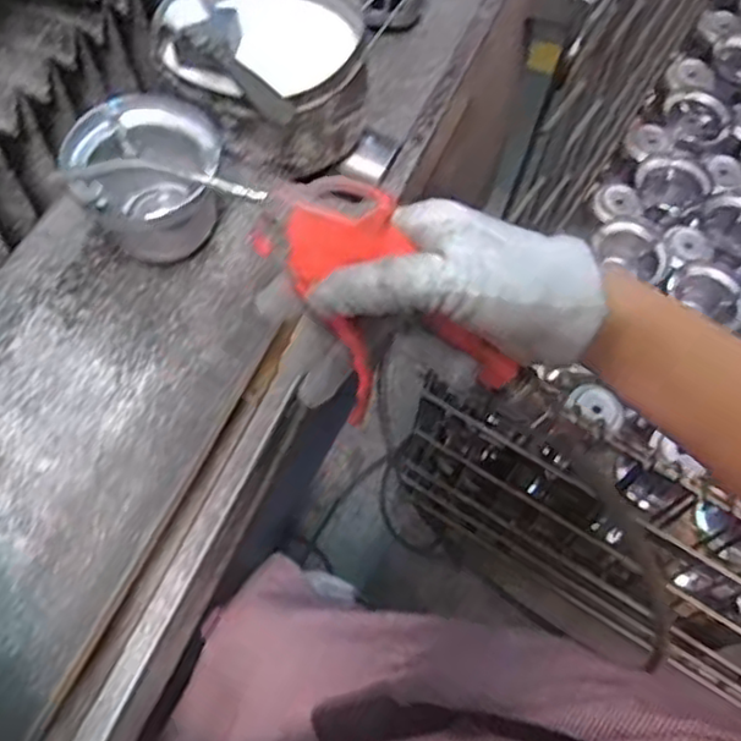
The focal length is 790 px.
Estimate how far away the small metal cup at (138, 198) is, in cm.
51.7
